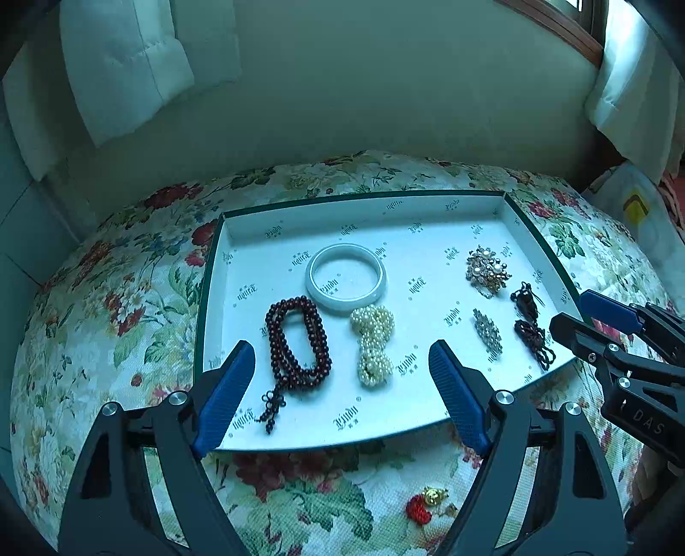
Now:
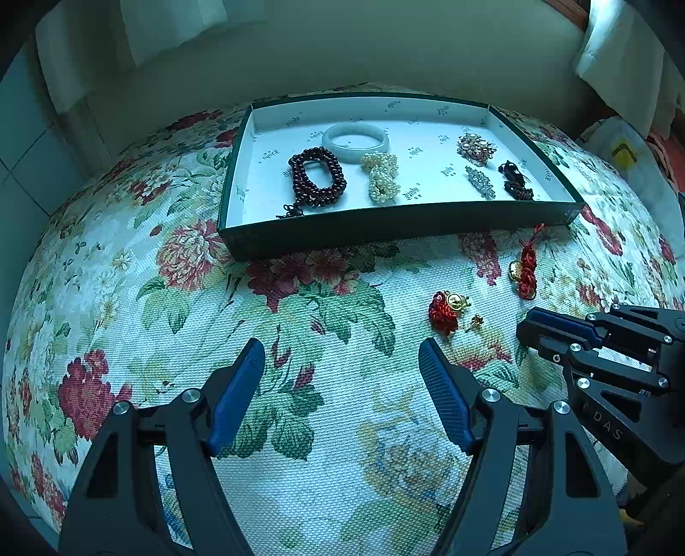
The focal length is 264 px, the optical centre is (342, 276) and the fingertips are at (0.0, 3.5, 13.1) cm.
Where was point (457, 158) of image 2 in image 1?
[465, 288]
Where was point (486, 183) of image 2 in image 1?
[495, 335]
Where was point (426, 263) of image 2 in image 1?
[411, 456]
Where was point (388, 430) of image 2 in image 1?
out of view
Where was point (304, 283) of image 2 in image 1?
[289, 480]
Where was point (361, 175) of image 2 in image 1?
[350, 339]
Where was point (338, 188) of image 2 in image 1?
[322, 371]
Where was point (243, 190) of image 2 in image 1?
[217, 355]
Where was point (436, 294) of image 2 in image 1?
[416, 491]
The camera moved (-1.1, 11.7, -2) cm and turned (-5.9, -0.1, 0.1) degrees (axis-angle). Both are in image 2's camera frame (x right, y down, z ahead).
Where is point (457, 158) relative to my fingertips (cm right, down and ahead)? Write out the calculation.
In image 1: (465, 288)
Lens distortion: too large to triangulate
Depth ≈ 24.8 cm
Right of the camera ≈ 12.5 cm
Down from the camera ≈ -12.9 cm
From the fingertips = (right, down, depth) - fingertips = (12.5, -12.9, 24.8) - (0.0, 3.5, 13.1) = (12.5, -16.4, 11.7) cm
Would the fingertips close on that exact spot? no
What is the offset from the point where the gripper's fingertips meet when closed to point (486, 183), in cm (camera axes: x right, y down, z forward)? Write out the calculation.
In image 1: (495, 335)
Lens distortion: too large to triangulate
Depth ≈ 21.3 cm
Right of the camera ≈ 13.8 cm
Down from the camera ≈ -8.8 cm
From the fingertips = (right, down, depth) - fingertips = (13.8, -8.8, 21.3) - (0.0, 3.5, 13.1) = (13.8, -12.3, 8.2) cm
Would the fingertips close on that exact spot? no
